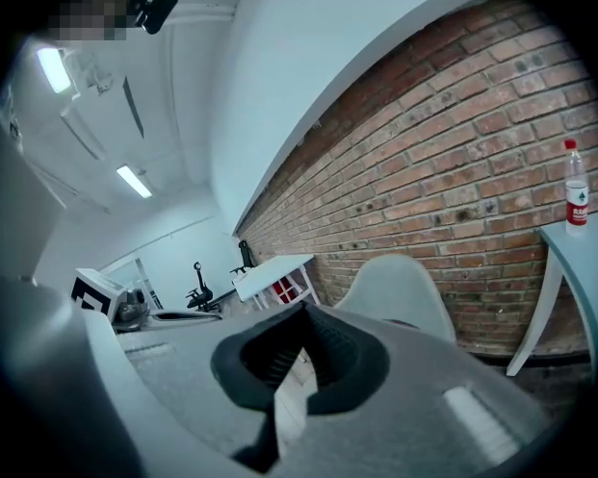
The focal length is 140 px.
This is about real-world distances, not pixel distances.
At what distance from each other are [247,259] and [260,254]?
704 millimetres

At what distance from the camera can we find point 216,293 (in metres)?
3.244

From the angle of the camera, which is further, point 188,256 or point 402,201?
point 188,256

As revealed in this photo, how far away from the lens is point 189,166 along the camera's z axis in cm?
255.6

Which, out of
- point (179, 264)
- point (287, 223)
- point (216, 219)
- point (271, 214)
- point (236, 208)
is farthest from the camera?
point (216, 219)

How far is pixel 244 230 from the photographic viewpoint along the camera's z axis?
272.6 cm

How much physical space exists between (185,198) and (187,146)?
156.8 cm

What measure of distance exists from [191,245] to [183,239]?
241 millimetres

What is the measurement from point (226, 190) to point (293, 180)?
1.577m

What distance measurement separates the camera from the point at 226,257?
350.4 cm

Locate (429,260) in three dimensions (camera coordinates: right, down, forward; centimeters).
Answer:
(51.9, 9.1, 46.4)

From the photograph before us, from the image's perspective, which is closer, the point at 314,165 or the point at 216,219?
the point at 314,165

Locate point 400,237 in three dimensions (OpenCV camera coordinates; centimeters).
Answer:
(42.3, -0.5, 53.6)

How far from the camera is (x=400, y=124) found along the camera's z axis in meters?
0.348

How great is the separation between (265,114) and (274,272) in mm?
1041

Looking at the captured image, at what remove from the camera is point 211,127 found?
1.545m

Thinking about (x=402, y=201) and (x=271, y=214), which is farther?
(x=271, y=214)

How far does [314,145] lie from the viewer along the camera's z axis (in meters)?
0.676

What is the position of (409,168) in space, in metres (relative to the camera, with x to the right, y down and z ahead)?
(0.386, -0.242, 0.400)

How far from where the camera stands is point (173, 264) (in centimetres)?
284.1

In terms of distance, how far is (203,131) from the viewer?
1.857 m

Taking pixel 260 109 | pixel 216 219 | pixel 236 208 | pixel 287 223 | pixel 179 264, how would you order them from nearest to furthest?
pixel 260 109 < pixel 287 223 < pixel 236 208 < pixel 179 264 < pixel 216 219

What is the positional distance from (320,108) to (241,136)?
79.4 centimetres
